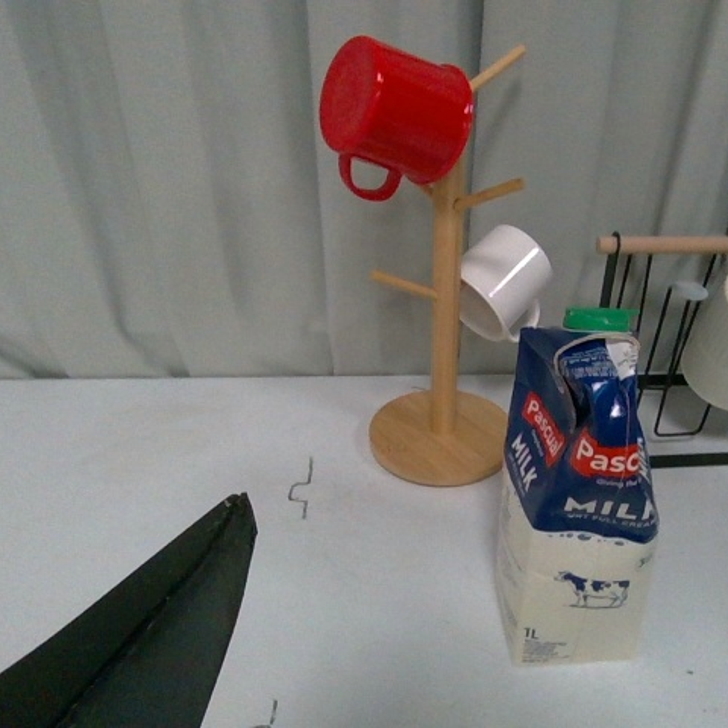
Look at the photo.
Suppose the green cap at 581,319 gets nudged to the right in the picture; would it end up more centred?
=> no
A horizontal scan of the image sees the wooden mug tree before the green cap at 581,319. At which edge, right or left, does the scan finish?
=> right
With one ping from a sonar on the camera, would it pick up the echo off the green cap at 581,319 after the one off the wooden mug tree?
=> no
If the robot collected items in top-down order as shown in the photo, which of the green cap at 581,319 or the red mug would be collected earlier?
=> the red mug
